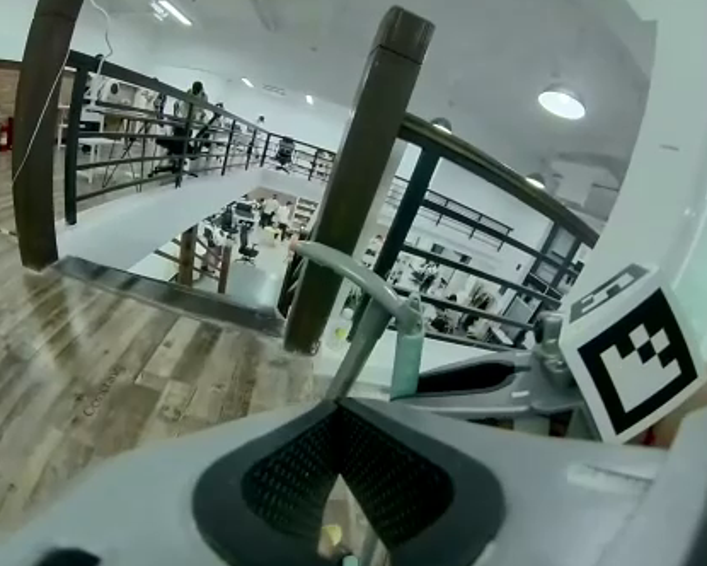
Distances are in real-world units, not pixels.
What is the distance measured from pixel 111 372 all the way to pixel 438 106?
662.1cm

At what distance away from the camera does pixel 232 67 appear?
4.59m

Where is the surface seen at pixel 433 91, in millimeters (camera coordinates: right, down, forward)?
(1739, -3970, 4535)

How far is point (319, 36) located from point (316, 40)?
0.11 metres

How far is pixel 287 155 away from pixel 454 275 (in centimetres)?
565.7

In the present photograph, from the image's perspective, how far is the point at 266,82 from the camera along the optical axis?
16.330ft

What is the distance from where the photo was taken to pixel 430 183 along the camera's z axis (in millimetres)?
840

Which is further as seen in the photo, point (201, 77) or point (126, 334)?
point (201, 77)

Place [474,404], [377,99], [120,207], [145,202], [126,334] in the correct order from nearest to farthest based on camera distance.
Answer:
1. [474,404]
2. [377,99]
3. [126,334]
4. [120,207]
5. [145,202]

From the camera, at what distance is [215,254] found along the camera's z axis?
4.84 meters

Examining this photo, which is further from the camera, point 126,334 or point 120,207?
point 120,207

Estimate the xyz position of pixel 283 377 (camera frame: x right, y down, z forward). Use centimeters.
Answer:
(-25.9, 36.0, 91.8)

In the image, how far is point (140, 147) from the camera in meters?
1.76

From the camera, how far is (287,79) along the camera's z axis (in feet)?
16.09

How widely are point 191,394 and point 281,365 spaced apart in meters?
0.36

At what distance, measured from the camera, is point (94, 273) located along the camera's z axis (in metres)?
0.90

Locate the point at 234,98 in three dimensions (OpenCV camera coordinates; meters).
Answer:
(-3.014, -4.824, 5.352)

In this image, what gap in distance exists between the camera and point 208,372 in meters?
0.80

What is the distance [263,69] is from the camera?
4.66 meters

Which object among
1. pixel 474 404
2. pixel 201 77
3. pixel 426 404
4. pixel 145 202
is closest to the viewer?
pixel 474 404

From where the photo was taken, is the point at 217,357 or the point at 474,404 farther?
the point at 217,357

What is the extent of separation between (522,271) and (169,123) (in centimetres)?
832.8

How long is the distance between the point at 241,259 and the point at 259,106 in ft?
13.52
